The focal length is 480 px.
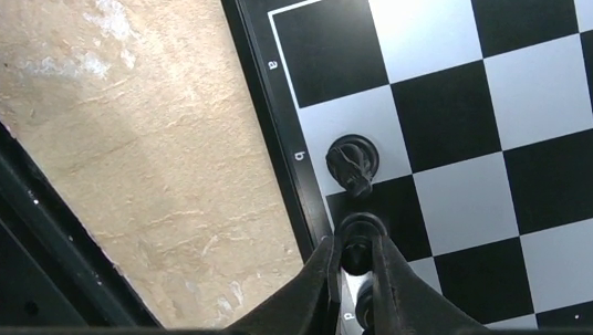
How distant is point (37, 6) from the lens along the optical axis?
192mm

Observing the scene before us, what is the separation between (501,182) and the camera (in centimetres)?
15.8

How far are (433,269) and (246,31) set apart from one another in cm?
10.5

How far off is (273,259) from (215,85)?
71 mm

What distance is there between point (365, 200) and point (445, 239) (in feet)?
0.105

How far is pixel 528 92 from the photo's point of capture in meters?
0.151

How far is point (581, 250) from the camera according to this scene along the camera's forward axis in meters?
0.158

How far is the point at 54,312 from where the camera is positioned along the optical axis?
20.5 centimetres

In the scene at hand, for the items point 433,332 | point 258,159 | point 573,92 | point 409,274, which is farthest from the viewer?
point 258,159

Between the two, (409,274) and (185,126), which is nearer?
(409,274)

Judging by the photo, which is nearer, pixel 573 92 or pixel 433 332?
pixel 433 332

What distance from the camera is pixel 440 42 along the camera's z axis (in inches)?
6.06

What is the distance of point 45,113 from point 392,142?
134mm

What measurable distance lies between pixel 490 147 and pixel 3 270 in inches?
7.64

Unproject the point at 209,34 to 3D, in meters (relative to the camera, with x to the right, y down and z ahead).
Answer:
(-0.031, -0.048, 0.183)

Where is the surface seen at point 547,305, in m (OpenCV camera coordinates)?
(0.092, 0.051, 0.164)

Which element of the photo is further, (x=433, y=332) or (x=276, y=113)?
(x=276, y=113)

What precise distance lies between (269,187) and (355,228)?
43 millimetres

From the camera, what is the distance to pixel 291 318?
82 mm

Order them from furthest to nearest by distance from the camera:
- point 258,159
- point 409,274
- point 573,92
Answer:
point 258,159
point 573,92
point 409,274

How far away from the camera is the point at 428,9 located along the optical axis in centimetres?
15.3

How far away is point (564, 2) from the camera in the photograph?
0.145m

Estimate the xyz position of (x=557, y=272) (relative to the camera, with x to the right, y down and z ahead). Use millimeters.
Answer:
(94, 38, 161)
